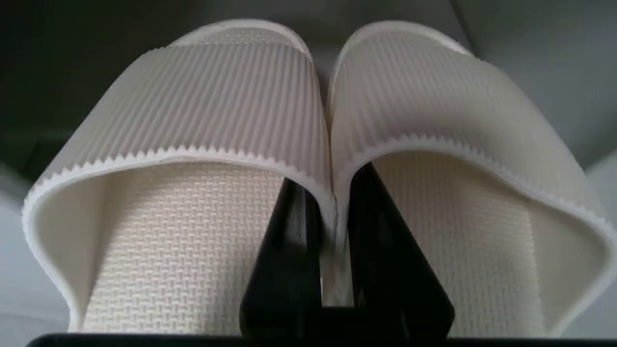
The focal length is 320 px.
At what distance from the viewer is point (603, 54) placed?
1.005 ft

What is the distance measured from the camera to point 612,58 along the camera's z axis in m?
0.30

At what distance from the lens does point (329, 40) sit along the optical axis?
14.40 inches

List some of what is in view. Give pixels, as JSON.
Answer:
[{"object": "white slippers", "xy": [193, 145]}]

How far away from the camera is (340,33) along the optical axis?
1.197ft

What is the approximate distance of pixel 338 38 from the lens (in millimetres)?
366
